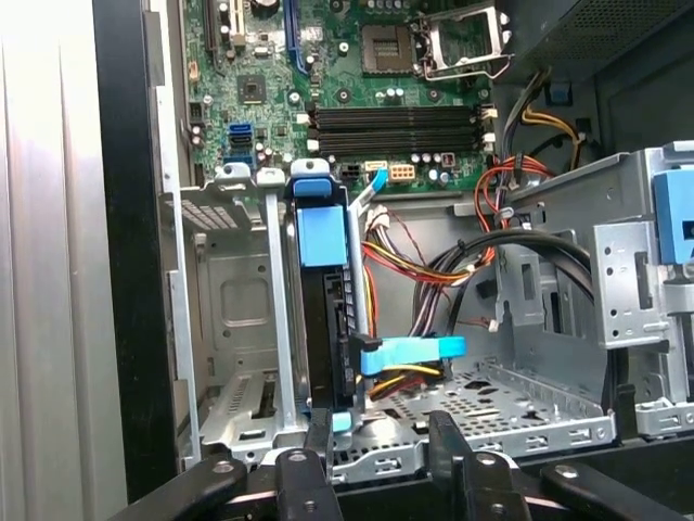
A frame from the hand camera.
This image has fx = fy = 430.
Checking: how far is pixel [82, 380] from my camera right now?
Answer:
32.3 cm.
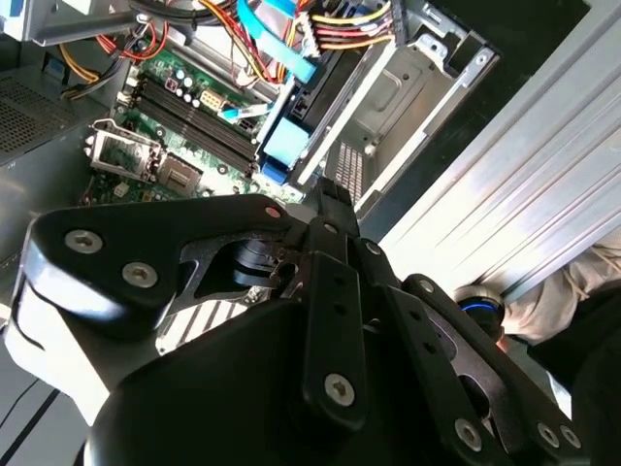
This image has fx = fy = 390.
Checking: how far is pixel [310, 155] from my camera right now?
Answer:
25.6 cm.
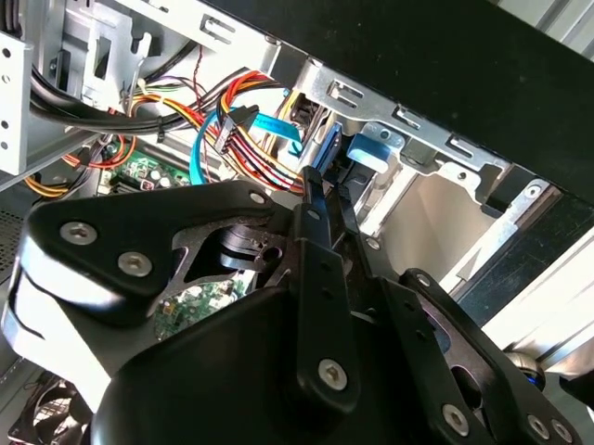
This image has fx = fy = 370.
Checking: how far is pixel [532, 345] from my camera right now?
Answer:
39.9 cm.
